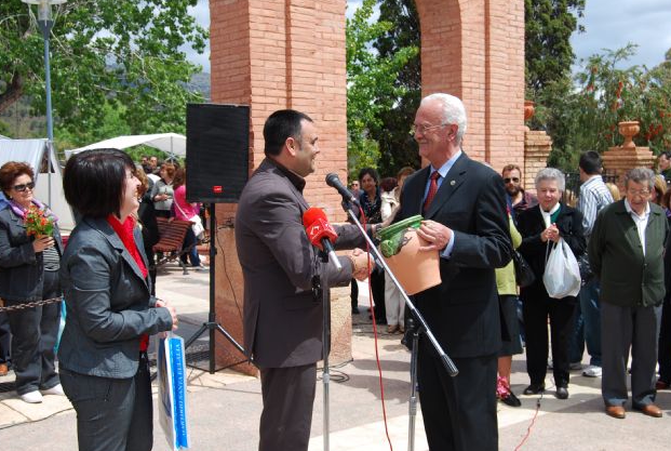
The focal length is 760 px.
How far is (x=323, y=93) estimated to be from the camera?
7966 mm

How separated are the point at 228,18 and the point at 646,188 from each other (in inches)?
169

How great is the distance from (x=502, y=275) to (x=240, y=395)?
2648mm

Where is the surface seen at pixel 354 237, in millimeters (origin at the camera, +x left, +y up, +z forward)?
(-113, -69, 4402)

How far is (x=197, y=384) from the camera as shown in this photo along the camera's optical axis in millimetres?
7363

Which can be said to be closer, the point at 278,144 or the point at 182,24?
the point at 278,144

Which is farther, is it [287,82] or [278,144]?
[287,82]

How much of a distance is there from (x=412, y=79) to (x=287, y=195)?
105 feet

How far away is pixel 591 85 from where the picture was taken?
3211cm

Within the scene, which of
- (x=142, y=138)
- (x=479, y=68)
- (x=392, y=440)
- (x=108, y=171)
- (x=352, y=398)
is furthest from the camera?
(x=142, y=138)

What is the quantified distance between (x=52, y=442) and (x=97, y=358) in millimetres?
2882

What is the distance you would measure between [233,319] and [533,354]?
3.06 m

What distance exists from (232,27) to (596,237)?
404cm

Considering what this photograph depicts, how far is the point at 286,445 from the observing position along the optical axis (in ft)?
13.0

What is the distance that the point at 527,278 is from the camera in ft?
19.7

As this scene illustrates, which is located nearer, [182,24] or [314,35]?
[314,35]

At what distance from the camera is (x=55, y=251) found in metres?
7.02

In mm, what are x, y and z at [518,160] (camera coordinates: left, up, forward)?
(-2608, 926, 10783)

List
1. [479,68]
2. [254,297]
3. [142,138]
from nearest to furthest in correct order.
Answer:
1. [254,297]
2. [479,68]
3. [142,138]

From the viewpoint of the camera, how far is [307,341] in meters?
4.04

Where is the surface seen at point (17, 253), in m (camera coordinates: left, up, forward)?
(2.77, -0.24, 6.59)

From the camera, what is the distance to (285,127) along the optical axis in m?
4.13

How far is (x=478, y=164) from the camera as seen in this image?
13.0 ft
